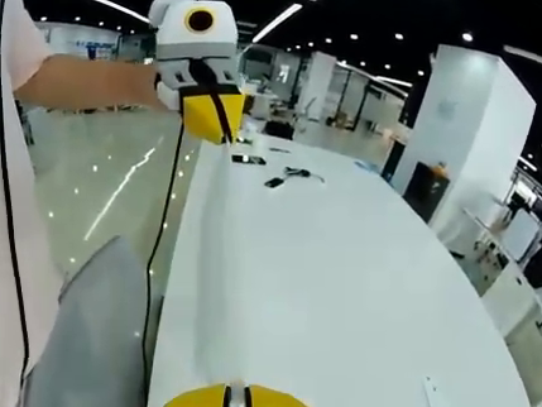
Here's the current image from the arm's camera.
Guess how far the long white table at (361, 298) is from the lens. [millimetres] -> About 635 millimeters
What's the camera's distance to pixel (311, 78), in millimetres? -> About 6197 millimeters
Compare the depth of the grey chair at (89, 363) and pixel (249, 363). Which is farther? -> Pixel (249, 363)
Less than 600 millimeters between the lens and pixel (239, 192)? Yes or no? -> No
From this vantage point, how far off is pixel (289, 128), in millimetres? -> About 5219 millimeters
